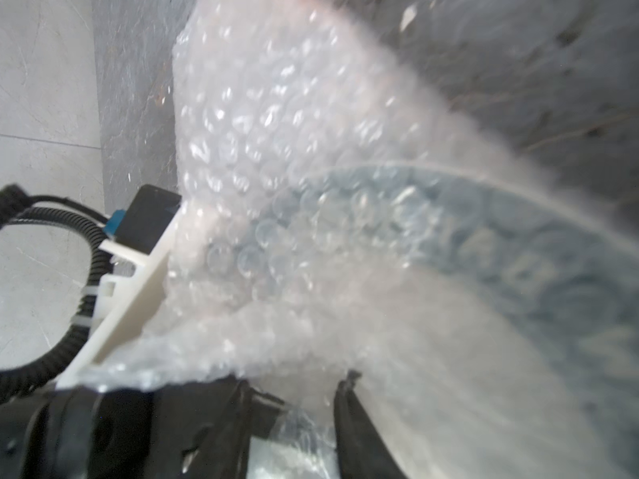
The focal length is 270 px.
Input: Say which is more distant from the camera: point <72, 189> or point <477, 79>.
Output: point <72, 189>
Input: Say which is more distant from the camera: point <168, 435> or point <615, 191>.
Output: point <168, 435>
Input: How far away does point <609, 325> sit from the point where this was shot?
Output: approx. 0.068 m
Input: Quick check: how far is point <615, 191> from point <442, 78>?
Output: approx. 0.050 m
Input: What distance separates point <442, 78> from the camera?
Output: approx. 0.086 m
